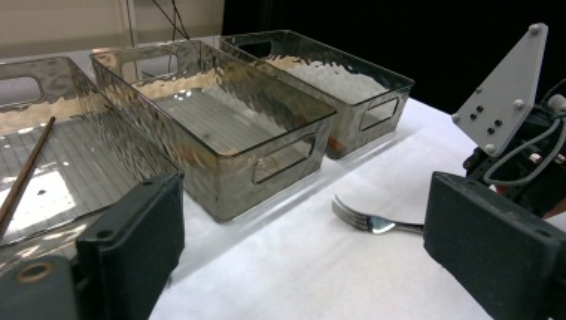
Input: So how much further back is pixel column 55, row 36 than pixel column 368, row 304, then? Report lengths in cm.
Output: 100.9 cm.
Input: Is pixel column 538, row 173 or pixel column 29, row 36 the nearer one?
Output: Pixel column 538, row 173.
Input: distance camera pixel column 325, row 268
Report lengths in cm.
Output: 26.9 cm.
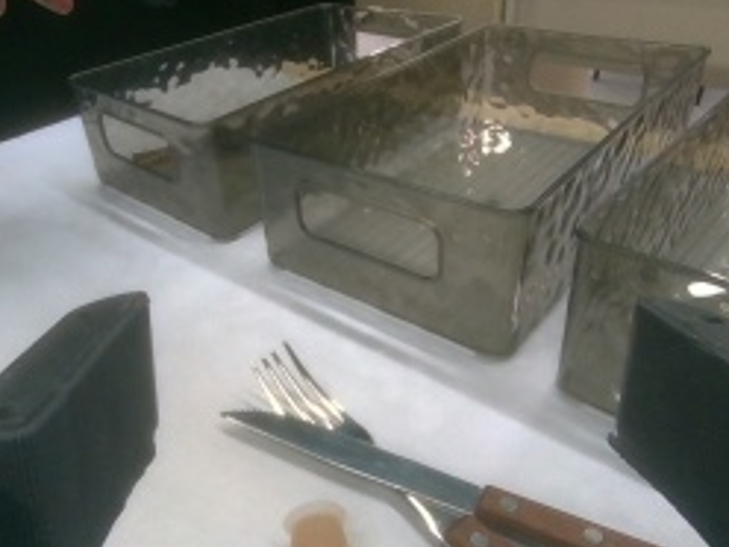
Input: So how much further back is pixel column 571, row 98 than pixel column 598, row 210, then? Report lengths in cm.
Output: 23.6 cm.
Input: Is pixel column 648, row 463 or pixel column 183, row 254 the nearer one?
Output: Pixel column 648, row 463.
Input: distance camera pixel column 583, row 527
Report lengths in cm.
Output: 20.7 cm.
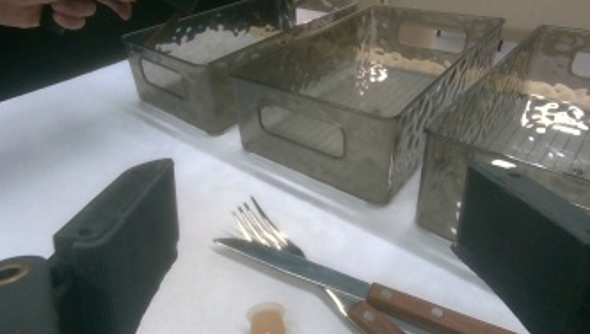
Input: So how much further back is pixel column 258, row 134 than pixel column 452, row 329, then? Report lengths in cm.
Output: 13.6 cm.
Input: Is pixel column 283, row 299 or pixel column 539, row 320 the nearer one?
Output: Pixel column 539, row 320.
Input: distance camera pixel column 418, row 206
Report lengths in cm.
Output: 26.7 cm.
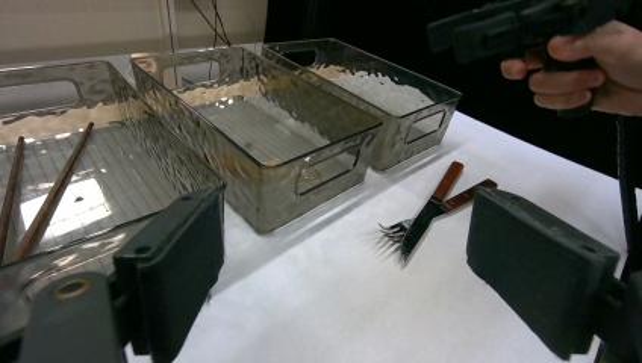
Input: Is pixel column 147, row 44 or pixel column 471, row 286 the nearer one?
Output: Pixel column 471, row 286.
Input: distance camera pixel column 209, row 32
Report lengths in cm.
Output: 160.9 cm.
